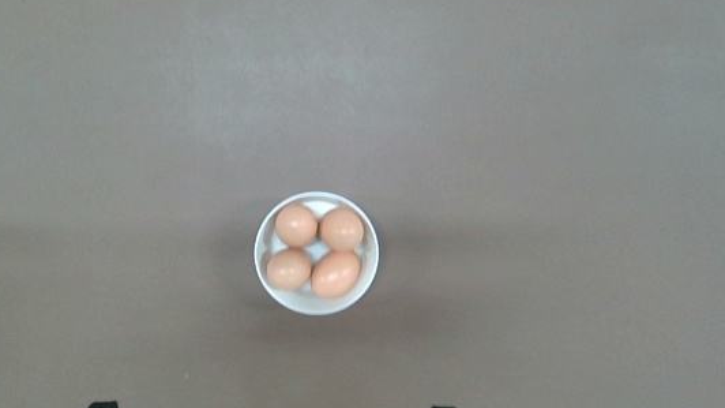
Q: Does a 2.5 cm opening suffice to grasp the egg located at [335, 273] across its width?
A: no
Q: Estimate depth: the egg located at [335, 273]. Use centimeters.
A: 50 cm
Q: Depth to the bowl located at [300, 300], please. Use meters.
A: 0.52 m
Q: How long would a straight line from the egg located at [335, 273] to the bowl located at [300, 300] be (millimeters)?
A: 48 mm
